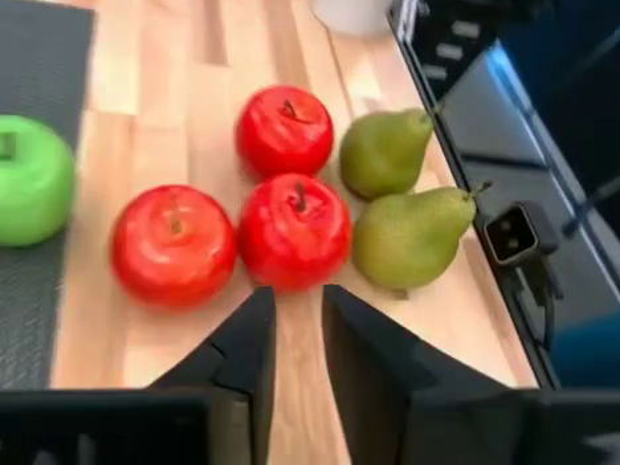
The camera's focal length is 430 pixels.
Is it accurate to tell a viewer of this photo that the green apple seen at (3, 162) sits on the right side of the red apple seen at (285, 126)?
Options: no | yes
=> no
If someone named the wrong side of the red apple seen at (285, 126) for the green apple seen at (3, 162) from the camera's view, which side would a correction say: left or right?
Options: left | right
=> left
